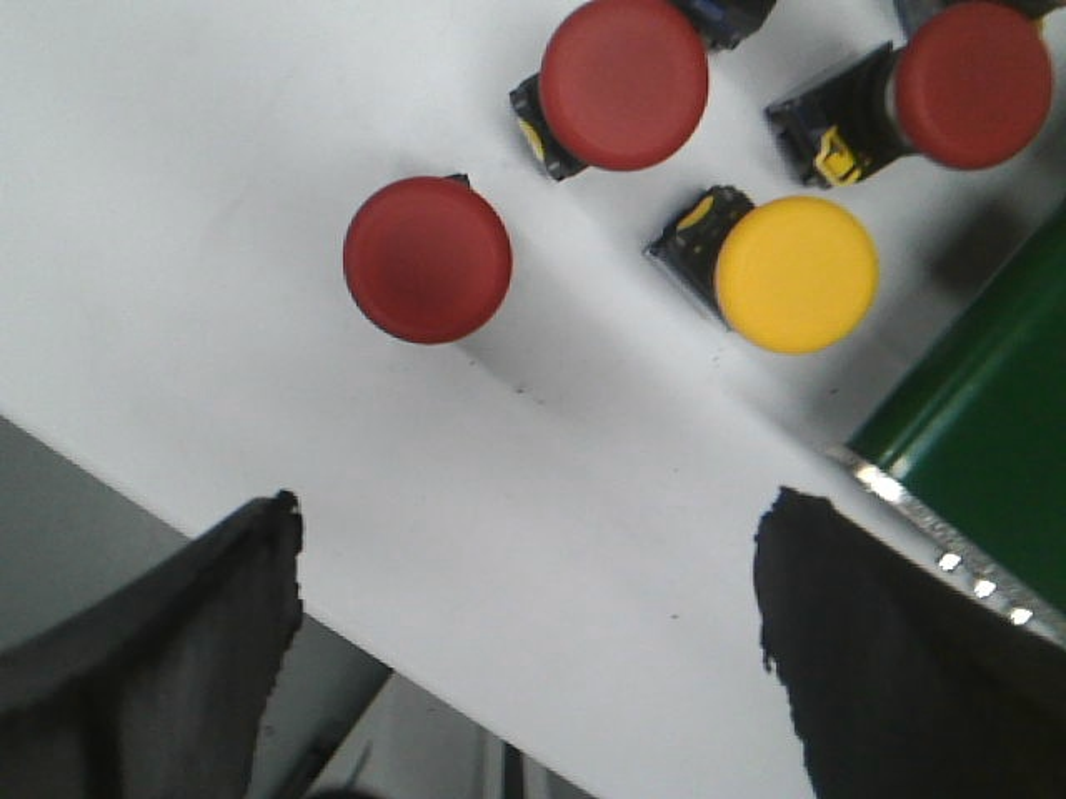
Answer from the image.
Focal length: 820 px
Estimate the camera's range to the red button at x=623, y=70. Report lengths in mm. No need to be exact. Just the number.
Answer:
182
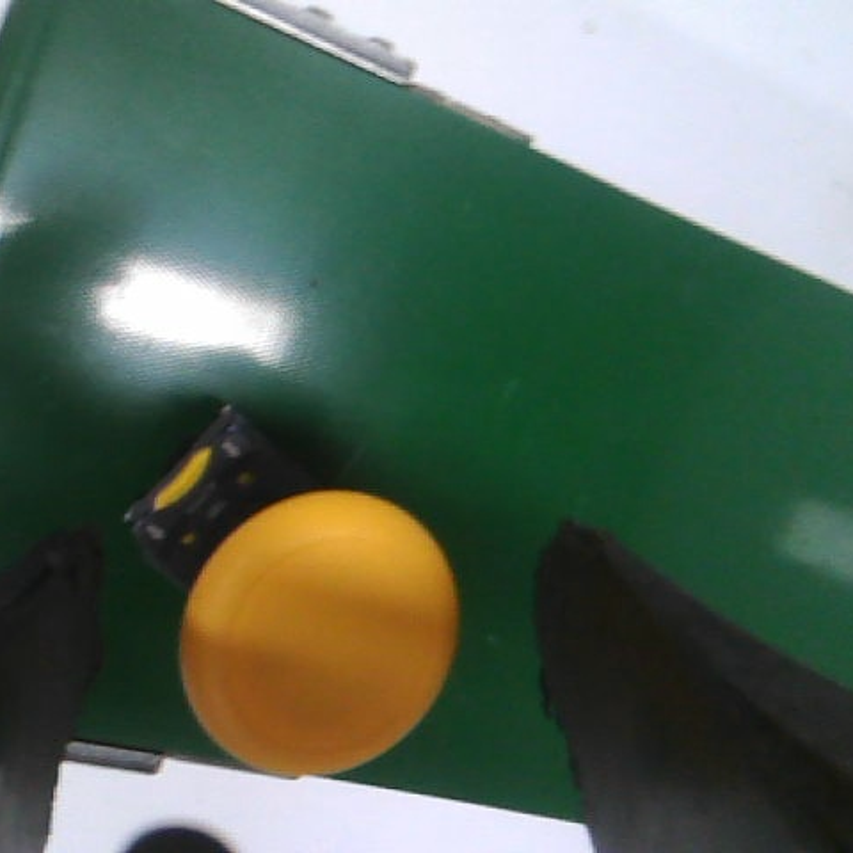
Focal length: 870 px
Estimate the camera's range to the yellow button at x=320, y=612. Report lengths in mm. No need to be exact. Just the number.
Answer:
127
